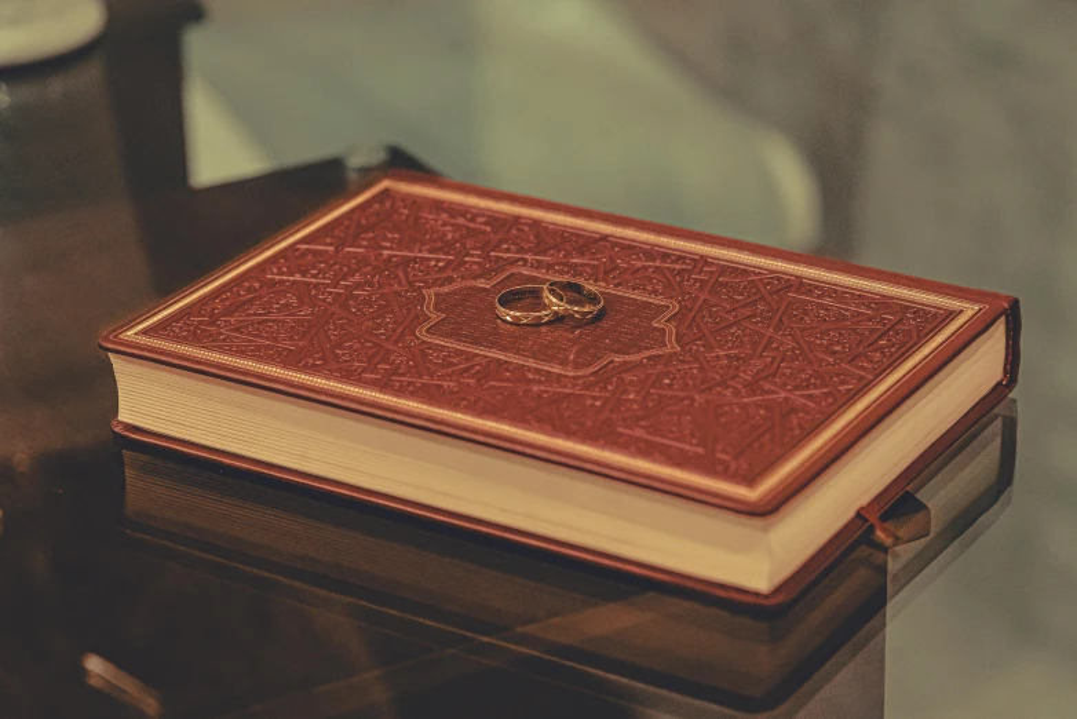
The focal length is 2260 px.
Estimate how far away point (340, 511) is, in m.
0.688
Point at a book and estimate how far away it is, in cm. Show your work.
Location: (569, 412)
Edge pixels: (101, 343), (982, 412)
Span in pixels = √((982 - 101)² + (412 - 343)²) = 884 px
Physical span ≈ 26.6 cm
Depth = focal length × physical span / span in pixels = 2260 × 26.6 / 884 = 68.0 cm
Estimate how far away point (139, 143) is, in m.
1.048
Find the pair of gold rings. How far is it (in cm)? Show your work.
Location: (550, 303)
Edge pixels: (493, 306), (603, 300)
Span in pixels = √((603 - 493)² + (306 - 300)²) = 110 px
Physical span ≈ 3.4 cm
Depth = focal length × physical span / span in pixels = 2260 × 3.4 / 110 = 69.9 cm
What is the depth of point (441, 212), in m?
0.787
